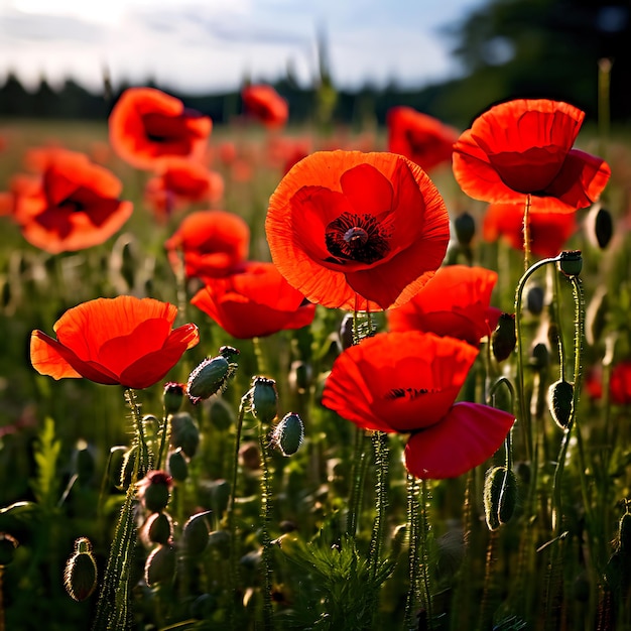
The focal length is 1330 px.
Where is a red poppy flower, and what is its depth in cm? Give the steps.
Pixel: (417, 399)
Edge pixels: (343, 353), (496, 450)
Span in pixels = sqrt((496 - 343)^2 + (450 - 353)^2) = 181 px
True span ≈ 6.1 cm
Depth = focal length * true span / span in pixels = 1330 * 6.1 / 181 = 44.8 cm
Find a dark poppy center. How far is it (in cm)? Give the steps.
Pixel: (357, 239)
Edge pixels: (325, 234), (387, 243)
Span in pixels = sqrt((387 - 325)^2 + (243 - 234)^2) = 63 px
True span ≈ 2.4 cm
Depth = focal length * true span / span in pixels = 1330 * 2.4 / 63 = 50.7 cm
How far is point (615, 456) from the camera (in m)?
0.647
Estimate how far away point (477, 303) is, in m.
0.534
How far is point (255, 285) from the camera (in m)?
0.558
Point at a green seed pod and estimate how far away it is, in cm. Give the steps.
Pixel: (81, 571)
Edge pixels: (79, 601), (84, 537)
Span in pixels = sqrt((84 - 79)^2 + (601 - 537)^2) = 64 px
True span ≈ 2.4 cm
Depth = focal length * true span / span in pixels = 1330 * 2.4 / 64 = 49.9 cm
